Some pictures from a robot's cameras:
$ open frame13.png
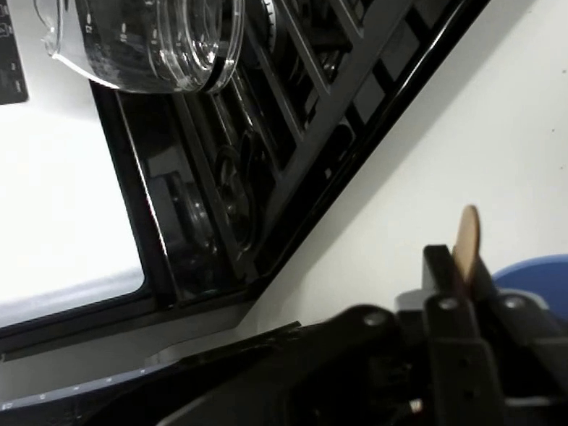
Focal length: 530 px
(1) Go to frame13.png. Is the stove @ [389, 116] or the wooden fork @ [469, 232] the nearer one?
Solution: The wooden fork.
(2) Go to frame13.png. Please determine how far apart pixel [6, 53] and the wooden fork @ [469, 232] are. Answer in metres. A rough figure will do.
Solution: 0.64 meters.
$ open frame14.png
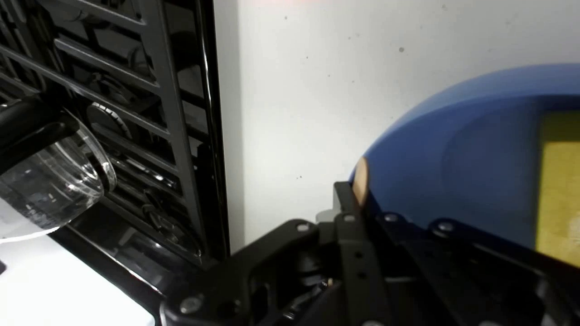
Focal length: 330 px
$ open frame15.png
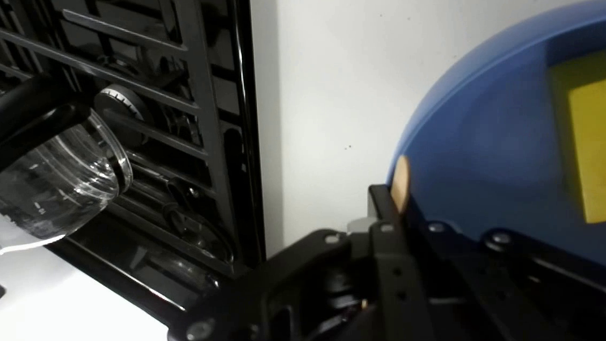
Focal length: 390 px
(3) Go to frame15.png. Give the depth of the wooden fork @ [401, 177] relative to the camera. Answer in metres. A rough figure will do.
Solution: 0.16 meters.
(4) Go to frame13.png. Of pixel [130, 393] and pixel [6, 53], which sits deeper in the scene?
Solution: Pixel [6, 53].
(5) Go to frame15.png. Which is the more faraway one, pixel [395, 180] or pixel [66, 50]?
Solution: Pixel [66, 50].
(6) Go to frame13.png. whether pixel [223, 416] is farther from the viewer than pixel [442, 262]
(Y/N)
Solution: N.
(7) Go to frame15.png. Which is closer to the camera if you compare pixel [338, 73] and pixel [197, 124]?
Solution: Pixel [338, 73].
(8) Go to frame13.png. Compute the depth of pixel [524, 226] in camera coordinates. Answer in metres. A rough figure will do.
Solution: 0.27 meters.
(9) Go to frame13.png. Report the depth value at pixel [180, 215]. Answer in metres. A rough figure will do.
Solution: 0.62 meters.
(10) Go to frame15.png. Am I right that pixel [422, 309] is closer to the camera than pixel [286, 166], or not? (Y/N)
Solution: Y.
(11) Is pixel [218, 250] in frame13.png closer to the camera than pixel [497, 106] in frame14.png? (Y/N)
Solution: N.
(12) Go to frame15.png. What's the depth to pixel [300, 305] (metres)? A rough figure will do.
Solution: 0.11 meters.
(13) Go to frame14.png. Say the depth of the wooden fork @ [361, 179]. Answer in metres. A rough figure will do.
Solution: 0.16 meters.
